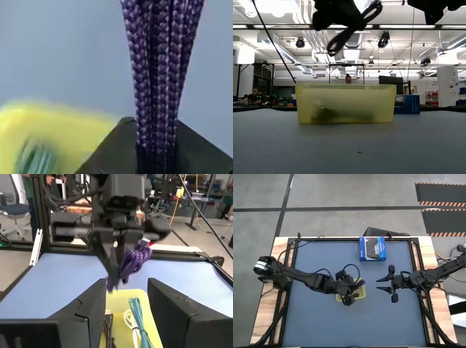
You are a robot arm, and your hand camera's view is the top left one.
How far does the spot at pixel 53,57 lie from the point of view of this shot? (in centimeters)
34.8 cm.
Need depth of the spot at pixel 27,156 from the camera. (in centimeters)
Its depth is about 28.4 cm.
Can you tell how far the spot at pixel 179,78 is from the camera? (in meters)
I'd say 0.089 m.
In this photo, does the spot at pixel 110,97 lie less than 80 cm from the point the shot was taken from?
Yes
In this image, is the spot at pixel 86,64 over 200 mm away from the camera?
Yes
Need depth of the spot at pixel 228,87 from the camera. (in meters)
Roughly 0.348 m from the viewpoint.
